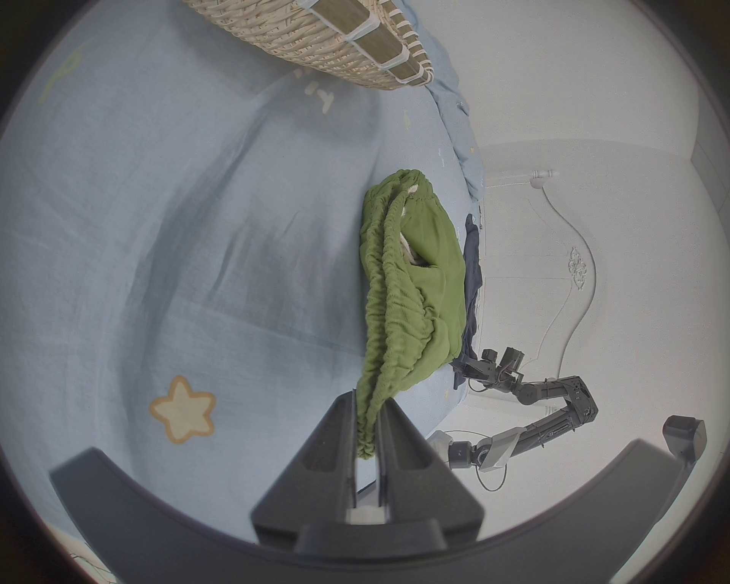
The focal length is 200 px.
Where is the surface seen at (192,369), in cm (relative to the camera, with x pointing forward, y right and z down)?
(7.5, -8.6, 3.9)

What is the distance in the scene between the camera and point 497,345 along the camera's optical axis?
32.87 inches

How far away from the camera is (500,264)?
37.01 inches

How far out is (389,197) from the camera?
16.4cm

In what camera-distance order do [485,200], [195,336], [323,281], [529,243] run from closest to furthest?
[195,336] → [323,281] → [529,243] → [485,200]

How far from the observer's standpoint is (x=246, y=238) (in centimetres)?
9.9

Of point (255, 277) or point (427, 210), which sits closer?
point (255, 277)

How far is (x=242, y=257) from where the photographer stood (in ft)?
0.32

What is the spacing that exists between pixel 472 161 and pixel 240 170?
0.88 meters

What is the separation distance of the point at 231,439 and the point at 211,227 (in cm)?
12.0

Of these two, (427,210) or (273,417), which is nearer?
(273,417)

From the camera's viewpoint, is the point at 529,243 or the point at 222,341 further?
the point at 529,243

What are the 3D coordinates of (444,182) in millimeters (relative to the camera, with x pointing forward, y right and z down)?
(434, 199, -273)

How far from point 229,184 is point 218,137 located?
30 mm

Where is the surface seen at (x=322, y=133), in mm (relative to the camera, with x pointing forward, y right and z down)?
(134, -35, -131)

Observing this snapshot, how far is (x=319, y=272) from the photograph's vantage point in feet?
0.47

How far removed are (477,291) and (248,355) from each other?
3.328ft

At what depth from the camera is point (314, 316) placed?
5.57 inches

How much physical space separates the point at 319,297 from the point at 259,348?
57 mm

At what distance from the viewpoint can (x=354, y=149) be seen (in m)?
0.17

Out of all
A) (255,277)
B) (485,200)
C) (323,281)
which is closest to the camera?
(255,277)

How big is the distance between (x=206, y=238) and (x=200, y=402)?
0.09m

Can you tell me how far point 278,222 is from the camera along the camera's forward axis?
11.5 centimetres
